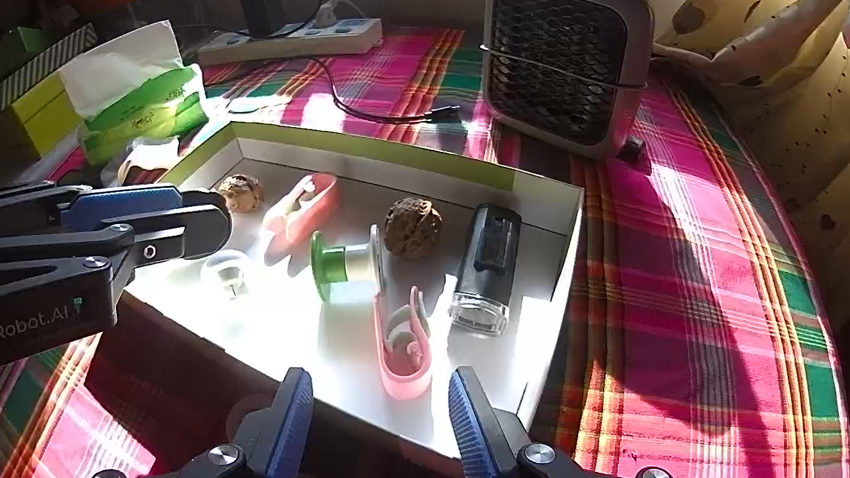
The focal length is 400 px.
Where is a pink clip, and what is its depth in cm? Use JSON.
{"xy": [312, 198], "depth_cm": 22.7}
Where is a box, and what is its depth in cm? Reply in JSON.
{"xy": [279, 326], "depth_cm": 19.2}
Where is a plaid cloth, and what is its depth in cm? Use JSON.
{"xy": [701, 367], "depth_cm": 14.9}
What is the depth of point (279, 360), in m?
0.180
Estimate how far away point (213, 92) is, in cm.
39.8
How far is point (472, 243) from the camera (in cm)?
18.7
